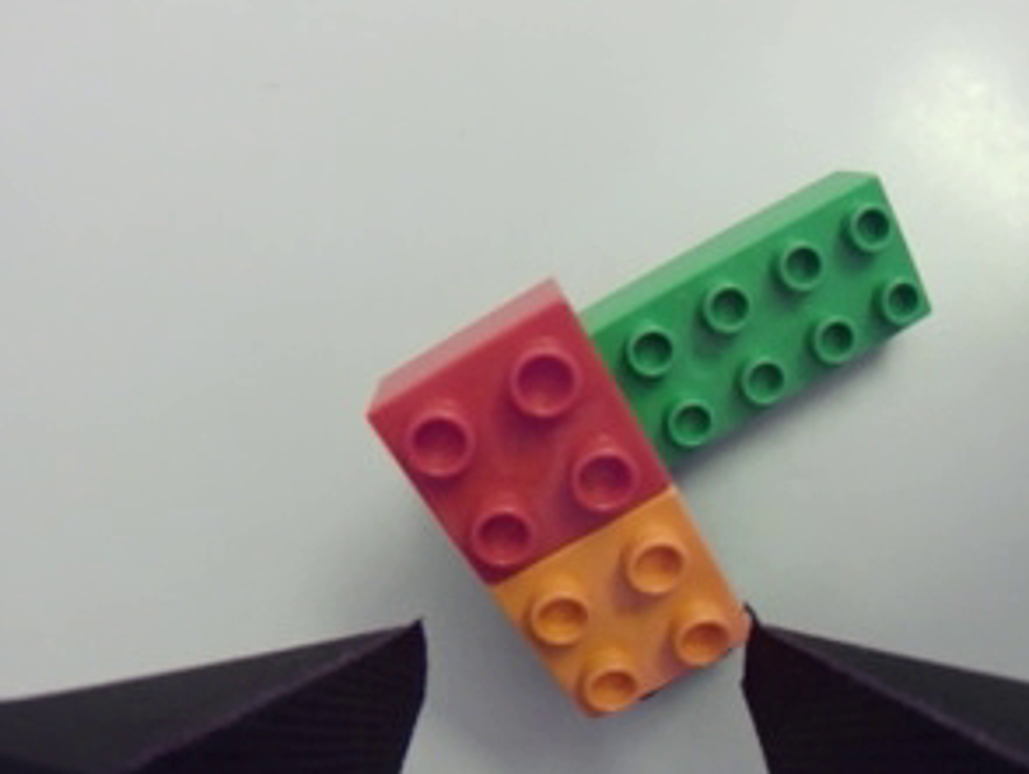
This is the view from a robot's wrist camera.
### If y coordinates were measured upward from the bottom edge of the photo, which of the small orange brick seen at (628, 614) or the green brick seen at (768, 306) would have the smaller y?
A: the small orange brick B: the green brick
A

### If the photo were flipped upside down, which of the green brick seen at (768, 306) or the small orange brick seen at (628, 614) would end up nearer the top edge?
A: the green brick B: the small orange brick
B

### Which side of the green brick seen at (768, 306) do I nudge, left or right, so it ends up closer to the middle of the image?
A: left B: right
B

